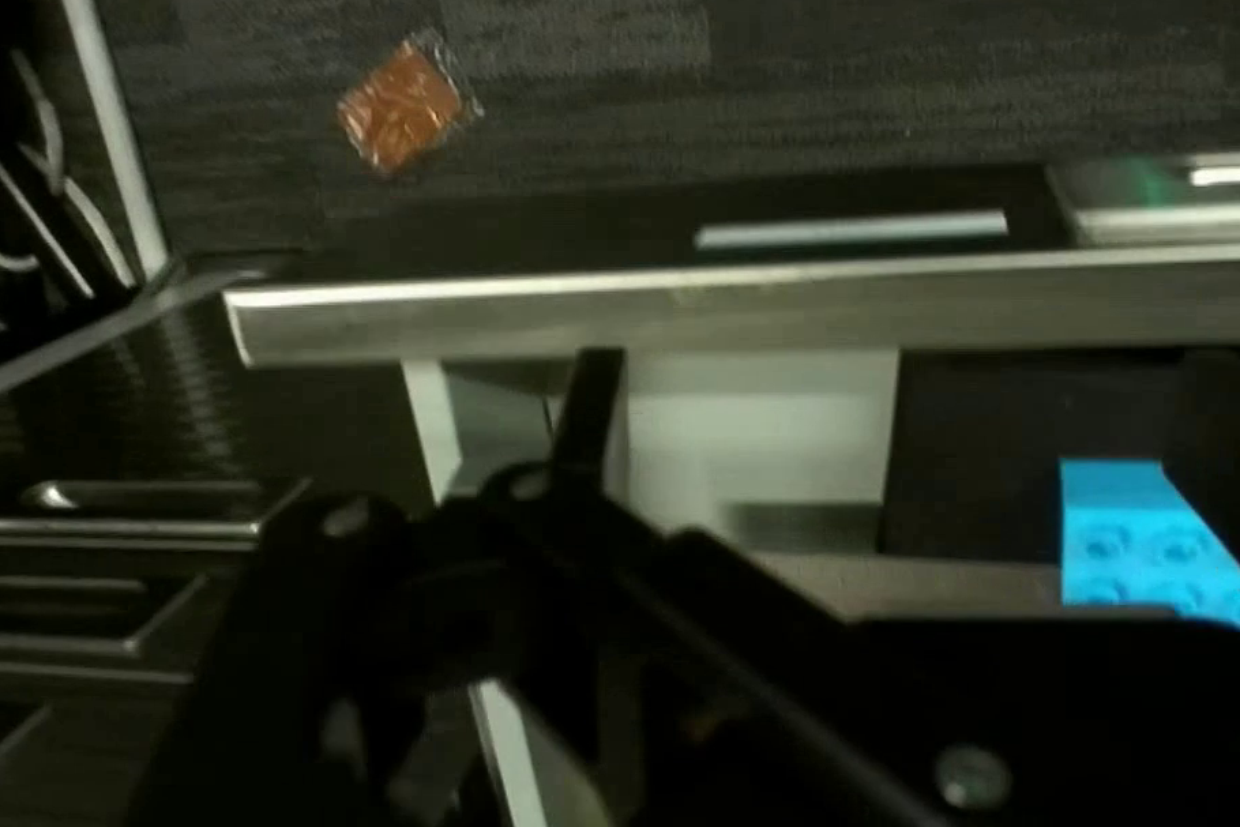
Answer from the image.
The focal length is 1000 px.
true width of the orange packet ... 11.3 centimetres
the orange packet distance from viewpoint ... 115.1 centimetres
